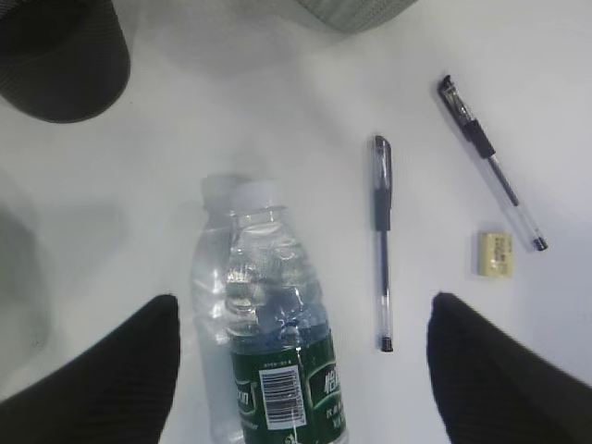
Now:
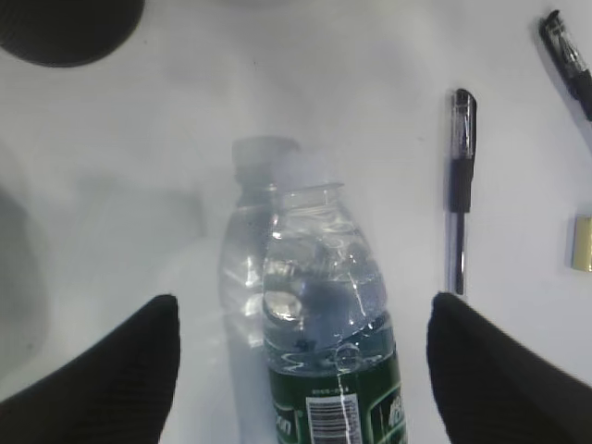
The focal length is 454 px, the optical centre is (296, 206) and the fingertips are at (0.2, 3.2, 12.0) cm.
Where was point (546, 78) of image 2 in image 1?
[445, 126]
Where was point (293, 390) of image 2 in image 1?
[249, 366]
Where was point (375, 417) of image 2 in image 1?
[312, 384]
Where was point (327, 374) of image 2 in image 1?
[275, 351]
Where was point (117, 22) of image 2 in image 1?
[110, 89]
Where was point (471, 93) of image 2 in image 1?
[385, 138]
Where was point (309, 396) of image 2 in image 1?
[261, 369]
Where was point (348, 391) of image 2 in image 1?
[290, 363]
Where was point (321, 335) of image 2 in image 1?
[270, 321]
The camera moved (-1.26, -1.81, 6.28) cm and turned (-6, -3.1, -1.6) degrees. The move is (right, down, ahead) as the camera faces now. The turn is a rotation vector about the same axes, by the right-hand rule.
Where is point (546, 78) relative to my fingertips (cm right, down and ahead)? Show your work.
In image 1: (445, 126)
Lens distortion: small
With the camera's turn undone = (445, 126) rotated by (6, 3.1, 1.6) degrees = (480, 79)
Shift in x = 480 − 546 = -66 px
Pixels from centre = 480 − 296 = 184 px
Depth = (focal length × move right − pixels from centre × move ahead) ÷ shift = (454 × (-1.26) − 184 × 6.28) ÷ (-66) = (-572.04 − 1155.52) ÷ (-66) = -1727.56 ÷ (-66) = 26.2 cm
Right of the camera ≈ 14.2 cm
Down from the camera ≈ -7.4 cm
From the fingertips = (right, down, depth) − fingertips = (14.2, -7.4, 26.2) − (0.2, 3.2, 12.0) = (14.0, -10.6, 14.2) cm
Between the fingers? no
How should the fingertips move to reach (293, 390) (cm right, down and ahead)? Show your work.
In image 1: (249, 366)
Lens distortion: small
With the camera's turn undone = (249, 366) rotated by (6, 3.1, 1.6) degrees = (271, 313)
Shift in y = 313 − 390 = -77 px
Pixels from centre = 313 − 206 = 107 px
Depth = (focal length × move down − pixels from centre × move ahead) ÷ shift = (454 × (-1.81) − 107 × 6.28) ÷ (-77) = (-821.74 − 671.96) ÷ (-77) = -1493.7 ÷ (-77) = 19.4 cm
Right of the camera = (x − centre x) × depth ÷ focal length = (293 − 296) × 19.4 ÷ 454 = -0.1 cm
Down from the camera = (y − centre y) × depth ÷ focal length = (390 − 206) × 19.4 ÷ 454 = 7.9 cm
From the fingertips = (right, down, depth) − fingertips = (-0.1, 7.9, 19.4) − (0.2, 3.2, 12.0) = (-0.3, 4.7, 7.4) cm
Between the fingers? no
